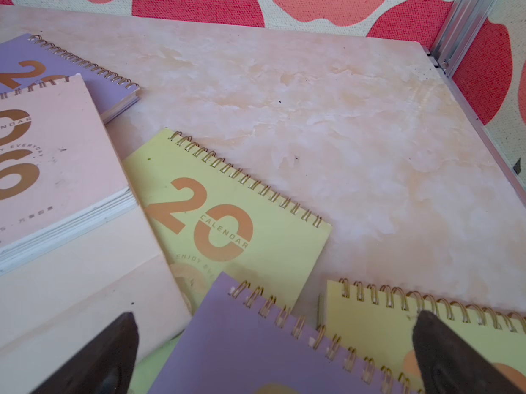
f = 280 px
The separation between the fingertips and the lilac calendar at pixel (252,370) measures 5.0 cm.
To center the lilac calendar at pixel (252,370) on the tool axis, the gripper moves 1.0 cm left and 4.6 cm down.
